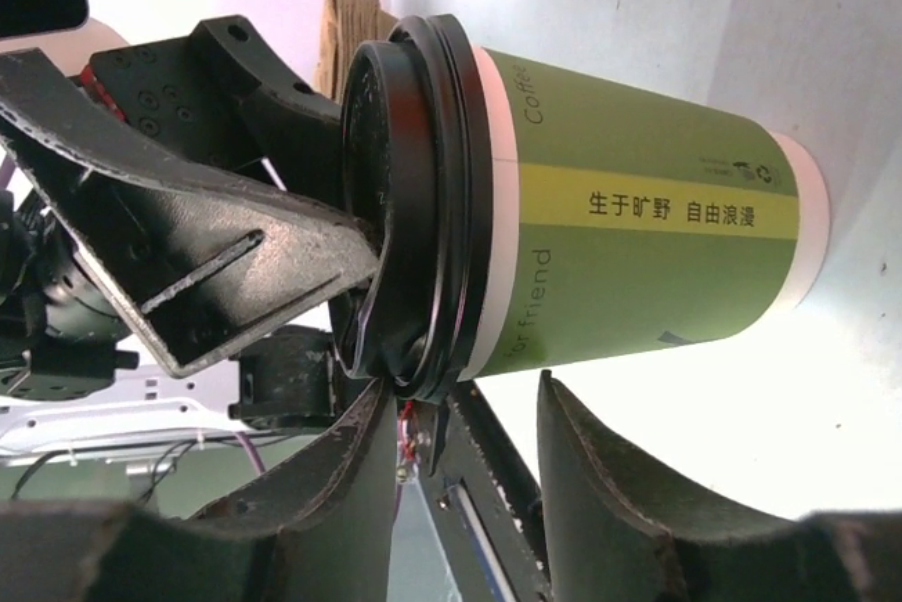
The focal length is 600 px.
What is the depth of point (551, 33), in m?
0.281
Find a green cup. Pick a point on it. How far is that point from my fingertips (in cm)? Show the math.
Where the fingertips would meet: at (473, 389), depth ≈ 14.9 cm
Green cup: at (639, 209), depth ≈ 12.3 cm
Ahead = object depth − fingertip depth = 12.3 − 14.9 = -2.6 cm
Right of the fingertips ≈ 3.5 cm
Down from the fingertips ≈ -4.0 cm
Distance = √(ahead² + right² + down²) = √((-2.6)² + 3.5² + (-4.0)²) = 5.9 cm
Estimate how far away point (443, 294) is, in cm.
11.2
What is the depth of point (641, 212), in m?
0.123
